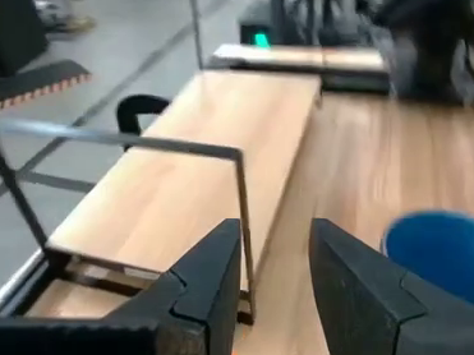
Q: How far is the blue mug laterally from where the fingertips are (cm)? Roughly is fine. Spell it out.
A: fourteen centimetres to the right
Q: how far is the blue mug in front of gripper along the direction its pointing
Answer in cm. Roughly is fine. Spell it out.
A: seventeen centimetres
